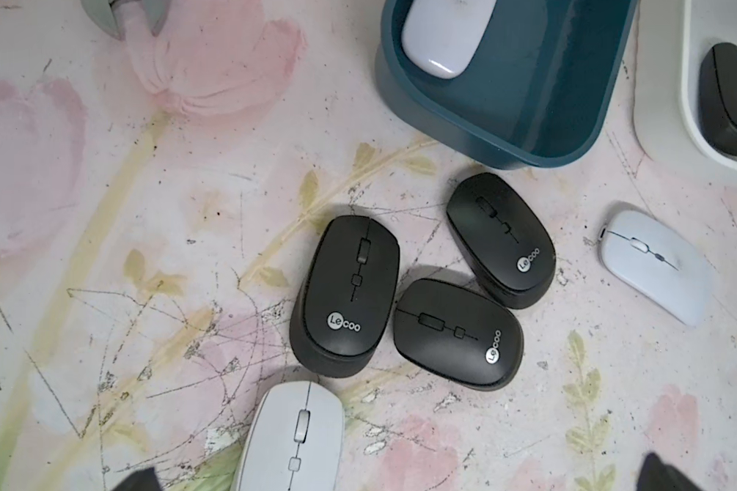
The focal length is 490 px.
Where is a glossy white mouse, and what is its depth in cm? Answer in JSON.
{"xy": [644, 253], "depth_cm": 38.6}
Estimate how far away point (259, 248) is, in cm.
32.2
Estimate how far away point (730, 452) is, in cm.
41.7
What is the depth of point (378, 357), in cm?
33.7
